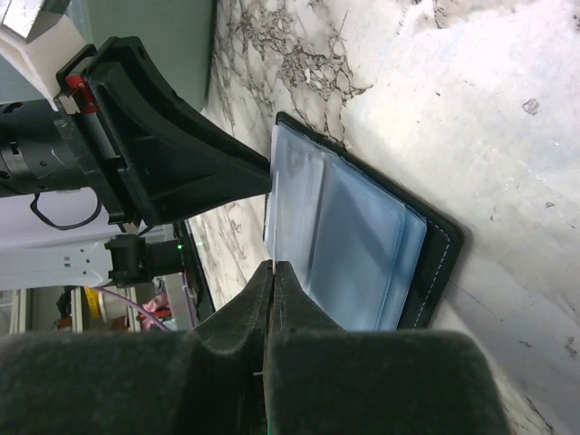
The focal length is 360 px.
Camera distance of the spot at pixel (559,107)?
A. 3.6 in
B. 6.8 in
A
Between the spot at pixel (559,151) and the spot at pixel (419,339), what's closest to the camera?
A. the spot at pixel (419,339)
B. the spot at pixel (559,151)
A
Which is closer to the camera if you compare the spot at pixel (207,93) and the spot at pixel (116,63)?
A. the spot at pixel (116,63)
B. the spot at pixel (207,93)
A
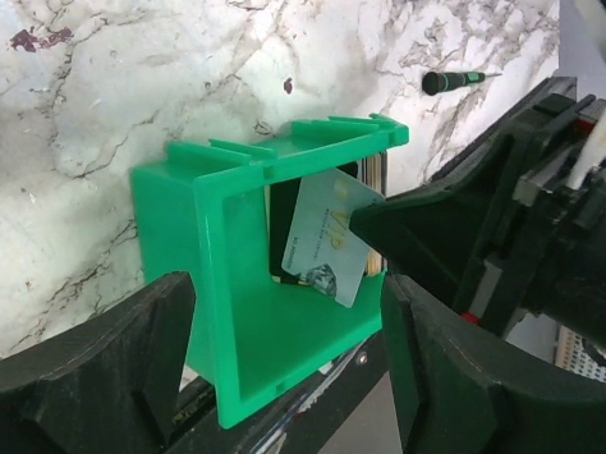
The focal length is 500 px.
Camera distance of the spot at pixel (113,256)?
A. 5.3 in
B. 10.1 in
B
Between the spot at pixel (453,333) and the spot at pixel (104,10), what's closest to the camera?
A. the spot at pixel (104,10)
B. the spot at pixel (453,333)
B
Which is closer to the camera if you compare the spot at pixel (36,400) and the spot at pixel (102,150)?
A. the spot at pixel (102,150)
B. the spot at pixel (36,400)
B
